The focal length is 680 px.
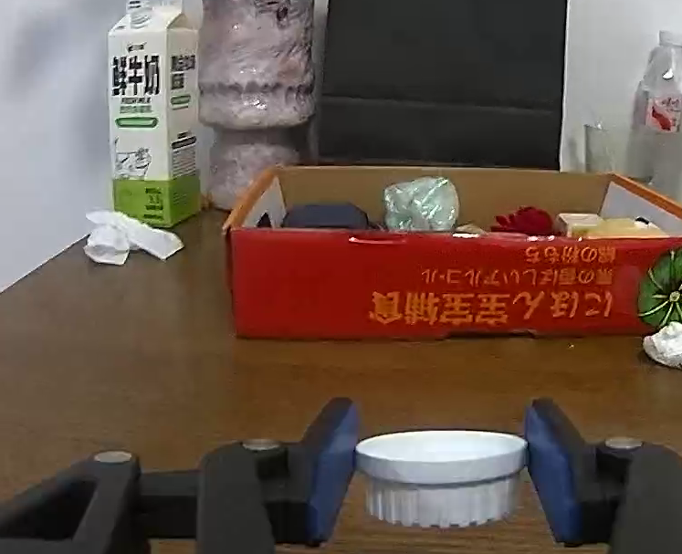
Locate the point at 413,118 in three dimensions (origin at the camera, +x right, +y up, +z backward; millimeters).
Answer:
(72, 162, -684)

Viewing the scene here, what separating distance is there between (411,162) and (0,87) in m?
0.59

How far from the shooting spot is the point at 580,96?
756mm

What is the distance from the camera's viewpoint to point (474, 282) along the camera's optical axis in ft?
1.32

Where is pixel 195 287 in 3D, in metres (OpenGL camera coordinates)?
(-0.111, -0.009, -0.512)

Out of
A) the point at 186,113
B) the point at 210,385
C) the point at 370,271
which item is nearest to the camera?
the point at 210,385

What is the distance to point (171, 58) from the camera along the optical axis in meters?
0.63

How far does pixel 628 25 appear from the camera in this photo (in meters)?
0.72

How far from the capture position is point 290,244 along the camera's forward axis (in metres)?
0.40

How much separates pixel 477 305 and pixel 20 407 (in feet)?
0.89

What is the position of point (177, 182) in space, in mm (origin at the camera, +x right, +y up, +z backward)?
(-167, 94, -676)

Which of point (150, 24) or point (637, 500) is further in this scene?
point (150, 24)

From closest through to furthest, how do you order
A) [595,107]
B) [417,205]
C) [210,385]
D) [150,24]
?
[210,385]
[417,205]
[150,24]
[595,107]

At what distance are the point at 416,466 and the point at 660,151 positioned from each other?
0.69 meters

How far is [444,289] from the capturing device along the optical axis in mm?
405

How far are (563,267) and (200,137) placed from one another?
47.3cm

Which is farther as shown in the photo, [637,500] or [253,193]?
[253,193]

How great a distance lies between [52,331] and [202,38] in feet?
1.27

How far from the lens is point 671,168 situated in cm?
67.2

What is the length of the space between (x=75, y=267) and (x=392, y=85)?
35.8 centimetres

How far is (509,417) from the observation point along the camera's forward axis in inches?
12.97

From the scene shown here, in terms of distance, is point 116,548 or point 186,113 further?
point 186,113

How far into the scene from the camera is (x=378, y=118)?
2.260 ft
